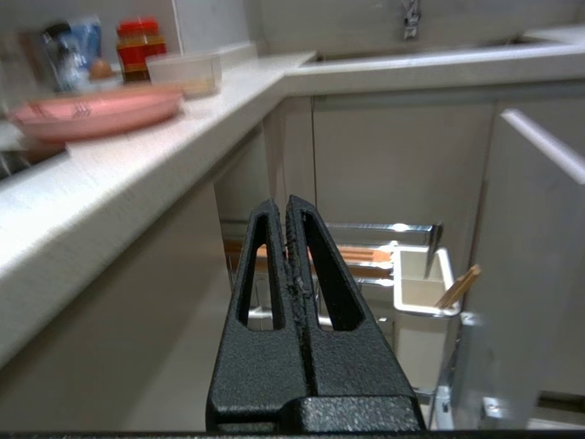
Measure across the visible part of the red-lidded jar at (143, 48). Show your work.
Actual size: about 8.3 cm
Opposite edges: (118, 52), (165, 46)
Apparent size = sqrt((165 - 118)^2 + (52 - 46)^2) = 47 px
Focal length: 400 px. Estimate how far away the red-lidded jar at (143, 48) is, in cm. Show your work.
Depth = focal length * actual size / apparent size = 400 * 8.3 / 47 = 70.6 cm
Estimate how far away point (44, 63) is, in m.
0.649
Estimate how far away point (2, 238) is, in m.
0.228
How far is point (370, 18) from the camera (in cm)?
118.9
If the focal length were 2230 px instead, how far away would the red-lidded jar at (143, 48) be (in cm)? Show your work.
Depth = focal length * actual size / apparent size = 2230 * 8.3 / 47 = 393.8 cm
